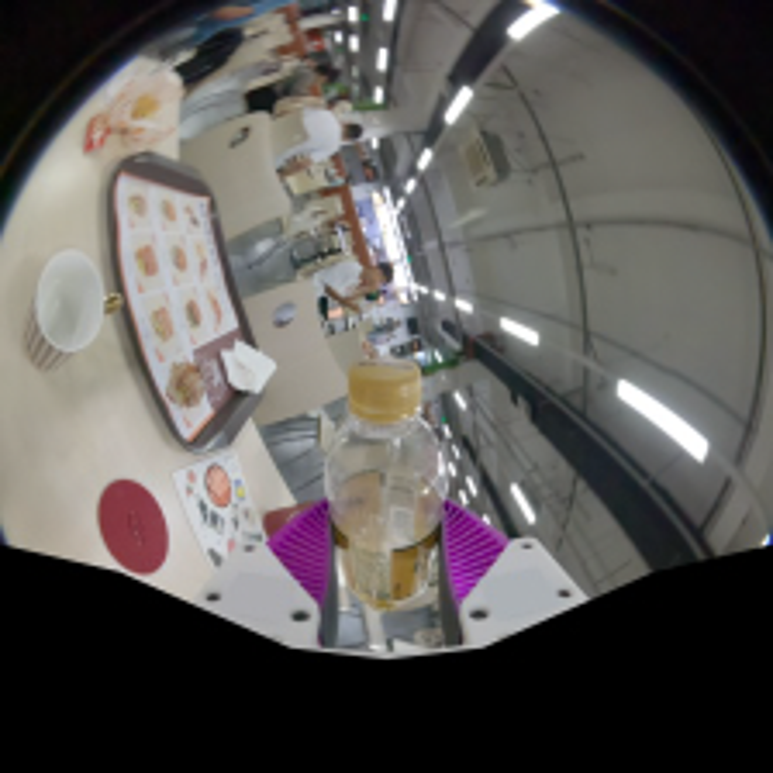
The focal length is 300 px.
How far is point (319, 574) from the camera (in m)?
0.077
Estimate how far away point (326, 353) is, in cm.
75.4
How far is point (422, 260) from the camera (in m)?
7.535
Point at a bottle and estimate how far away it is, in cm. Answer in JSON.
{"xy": [384, 471], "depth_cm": 9.8}
